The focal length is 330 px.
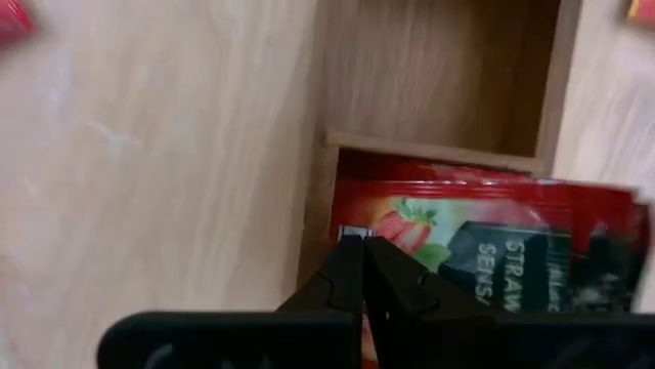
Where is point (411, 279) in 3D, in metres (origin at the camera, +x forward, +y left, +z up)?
(0.071, -0.018, -0.020)

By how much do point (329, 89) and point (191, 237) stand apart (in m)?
0.084

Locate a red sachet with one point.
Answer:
[481,241]

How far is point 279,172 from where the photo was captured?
0.461 feet

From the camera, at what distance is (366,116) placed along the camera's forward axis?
143 millimetres

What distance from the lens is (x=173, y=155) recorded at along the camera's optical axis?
0.134m

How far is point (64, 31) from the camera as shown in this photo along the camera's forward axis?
0.405ft

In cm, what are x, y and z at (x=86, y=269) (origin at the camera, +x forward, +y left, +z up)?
(13.2, 9.8, -3.3)

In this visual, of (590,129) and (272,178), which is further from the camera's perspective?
(590,129)

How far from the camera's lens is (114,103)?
0.421 ft

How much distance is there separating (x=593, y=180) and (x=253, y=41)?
176 millimetres

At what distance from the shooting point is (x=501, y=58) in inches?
5.94

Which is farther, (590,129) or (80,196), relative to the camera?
(590,129)

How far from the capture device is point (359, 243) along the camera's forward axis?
9.4cm

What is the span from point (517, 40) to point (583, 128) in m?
0.056

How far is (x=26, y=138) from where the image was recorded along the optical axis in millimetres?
125

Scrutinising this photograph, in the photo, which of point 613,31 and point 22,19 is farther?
point 613,31

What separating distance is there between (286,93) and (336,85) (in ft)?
0.071
